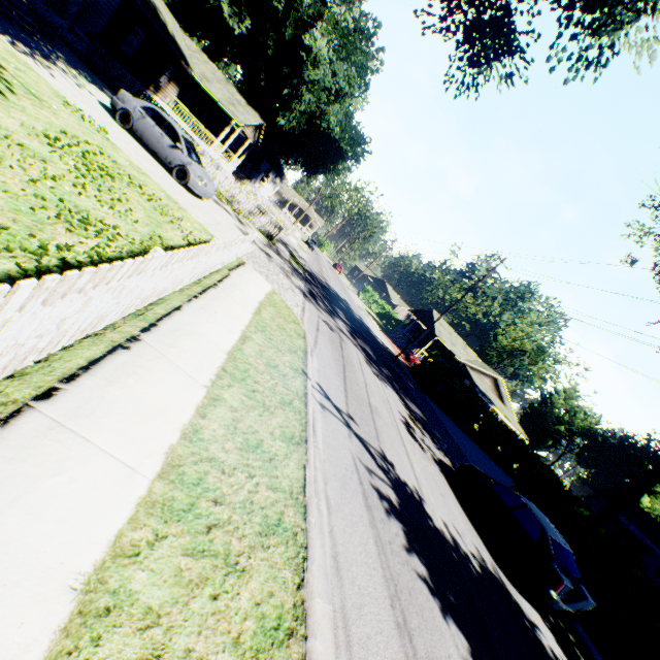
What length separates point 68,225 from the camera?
201 inches

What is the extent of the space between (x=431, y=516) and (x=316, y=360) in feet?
16.7

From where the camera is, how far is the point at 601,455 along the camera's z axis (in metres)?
66.7

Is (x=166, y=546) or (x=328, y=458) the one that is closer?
(x=166, y=546)

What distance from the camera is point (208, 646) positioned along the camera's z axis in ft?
7.84

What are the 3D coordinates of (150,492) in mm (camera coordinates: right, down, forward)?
(-1583, 1428, 2902)

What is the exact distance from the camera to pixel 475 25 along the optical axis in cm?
1457

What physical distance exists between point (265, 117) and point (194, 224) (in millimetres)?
35528

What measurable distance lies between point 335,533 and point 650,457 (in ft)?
266

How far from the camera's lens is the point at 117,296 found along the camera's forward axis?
353 centimetres

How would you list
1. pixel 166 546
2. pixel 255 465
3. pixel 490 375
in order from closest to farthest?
pixel 166 546, pixel 255 465, pixel 490 375

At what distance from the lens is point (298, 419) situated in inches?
241

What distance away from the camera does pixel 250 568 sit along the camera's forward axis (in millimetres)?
3098

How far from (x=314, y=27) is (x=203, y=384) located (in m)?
39.7

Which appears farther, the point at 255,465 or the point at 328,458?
the point at 328,458

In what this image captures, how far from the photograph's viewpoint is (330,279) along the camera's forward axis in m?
39.7

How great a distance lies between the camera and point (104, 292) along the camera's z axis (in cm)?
311

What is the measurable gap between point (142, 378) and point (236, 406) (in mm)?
1422

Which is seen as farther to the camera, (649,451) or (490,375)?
(649,451)

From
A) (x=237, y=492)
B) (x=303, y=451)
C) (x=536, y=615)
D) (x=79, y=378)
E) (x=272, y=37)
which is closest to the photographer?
(x=79, y=378)

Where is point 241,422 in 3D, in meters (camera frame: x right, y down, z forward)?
(-1.26, 1.31, 4.70)

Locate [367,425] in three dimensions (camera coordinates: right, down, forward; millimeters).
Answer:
(1065, 2699, 9336)

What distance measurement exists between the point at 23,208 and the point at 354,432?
736 centimetres
